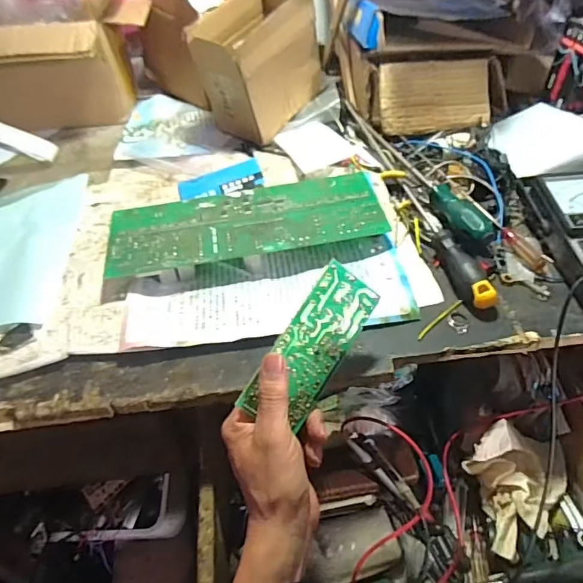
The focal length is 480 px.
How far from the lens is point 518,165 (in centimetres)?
57.3

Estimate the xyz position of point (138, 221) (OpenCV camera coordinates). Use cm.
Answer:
(-17.0, -7.7, 52.8)

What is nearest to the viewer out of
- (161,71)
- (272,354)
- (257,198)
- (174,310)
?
(272,354)

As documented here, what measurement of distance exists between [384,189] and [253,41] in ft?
0.768

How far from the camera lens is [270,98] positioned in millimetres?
629

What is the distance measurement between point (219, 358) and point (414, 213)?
278 mm

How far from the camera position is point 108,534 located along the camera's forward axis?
2.727ft

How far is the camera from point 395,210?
1.775ft

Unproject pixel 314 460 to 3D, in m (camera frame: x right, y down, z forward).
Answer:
(0.018, 0.135, 0.381)

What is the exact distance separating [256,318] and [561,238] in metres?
0.310

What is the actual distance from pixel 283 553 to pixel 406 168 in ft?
1.444

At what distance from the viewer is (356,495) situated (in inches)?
19.67

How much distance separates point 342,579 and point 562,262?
371mm

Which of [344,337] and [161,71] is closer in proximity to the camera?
[344,337]

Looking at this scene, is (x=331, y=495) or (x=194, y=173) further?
(x=194, y=173)

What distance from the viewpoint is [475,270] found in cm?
45.6

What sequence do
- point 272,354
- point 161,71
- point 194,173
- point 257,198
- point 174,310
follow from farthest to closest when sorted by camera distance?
point 161,71, point 194,173, point 257,198, point 174,310, point 272,354

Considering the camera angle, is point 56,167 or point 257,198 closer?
point 257,198

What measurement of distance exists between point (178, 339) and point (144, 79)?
55.6cm

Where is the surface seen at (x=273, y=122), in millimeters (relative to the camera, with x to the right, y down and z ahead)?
(-25, -233, 655)

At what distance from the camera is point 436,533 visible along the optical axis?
1.584 feet

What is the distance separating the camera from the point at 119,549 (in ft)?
3.004

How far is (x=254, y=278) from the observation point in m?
0.506
